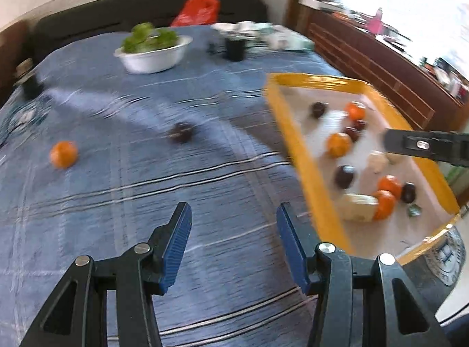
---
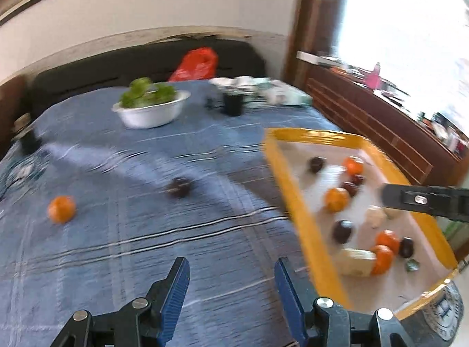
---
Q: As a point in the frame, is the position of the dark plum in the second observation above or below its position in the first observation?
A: below
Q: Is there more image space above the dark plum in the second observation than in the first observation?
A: yes
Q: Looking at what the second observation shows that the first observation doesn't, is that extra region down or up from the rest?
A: up
